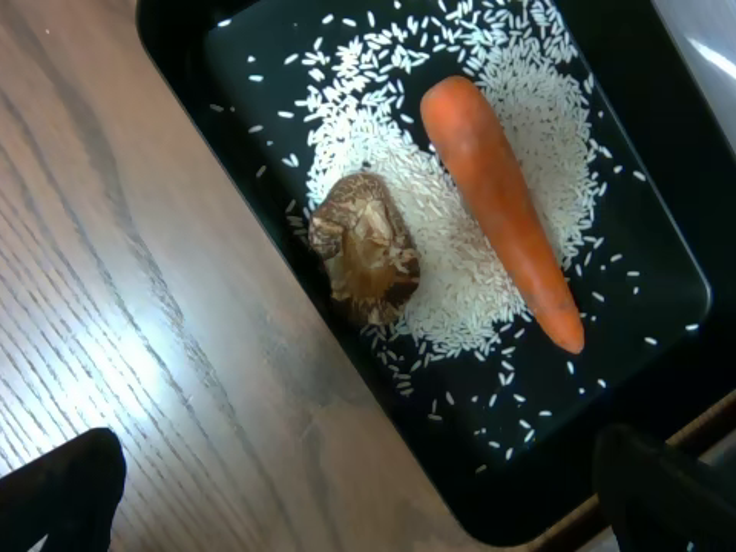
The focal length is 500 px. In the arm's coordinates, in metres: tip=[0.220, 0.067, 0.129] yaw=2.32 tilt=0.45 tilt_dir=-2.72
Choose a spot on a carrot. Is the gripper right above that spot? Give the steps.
Carrot: pixel (502, 215)
Where the gripper would land: (310, 338)
Error right in the picture ≈ 0.081 m
Error up in the picture ≈ 0.057 m
Picture right, in the arm's axes = (cos(yaw), sin(yaw)) = (cos(2.32), sin(2.32)) = (-0.681, 0.732)
Picture up, in the arm's axes = (-sin(yaw), cos(yaw)) = (-0.732, -0.681)
Move = error right × picture right + error up × picture up = 0.081 × (-0.681, 0.732) + 0.057 × (-0.732, -0.681) = (-0.097, 0.020) m
Goal = tip + move = (0.220, 0.067) + (-0.097, 0.020) = (0.123, 0.087) m
Length of the move = √((-0.097)² + 0.020²) = 0.099 m
Lined up (within 0.02 m)? 0.099 ≥ 0.02, so no
